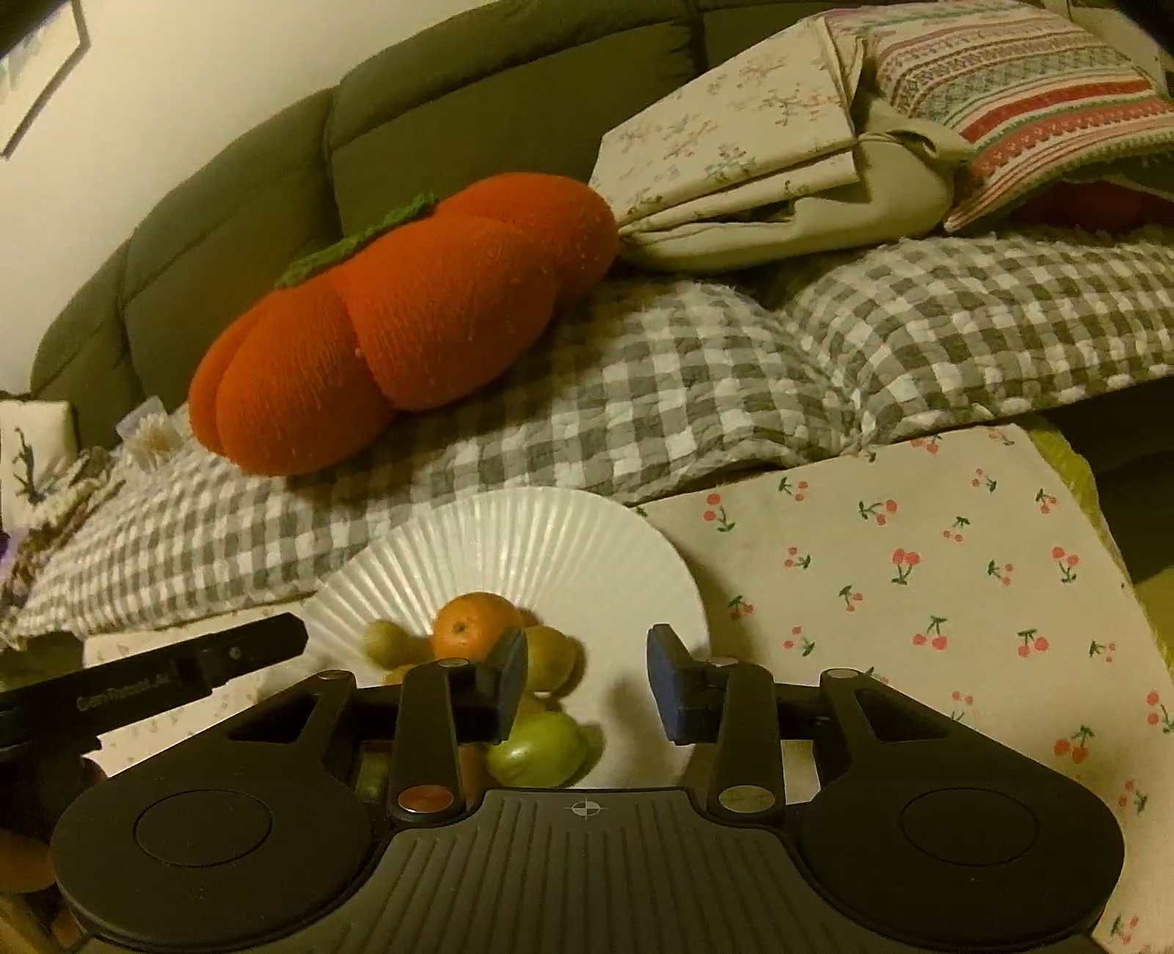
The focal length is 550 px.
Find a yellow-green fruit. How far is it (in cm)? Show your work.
Location: (552, 654)
Edge pixels: (550, 627), (552, 691)
Span in pixels = sqrt((552 - 550)**2 + (691 - 627)**2) = 64 px
Actual span ~ 2.6 cm
Distance from the camera = focal length * actual span / span in pixels = 550 * 2.6 / 64 = 22.3 cm
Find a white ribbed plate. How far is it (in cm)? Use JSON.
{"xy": [572, 558], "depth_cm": 24.4}
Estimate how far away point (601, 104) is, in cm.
56.6
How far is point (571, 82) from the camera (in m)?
0.559
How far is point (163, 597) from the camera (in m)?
0.355
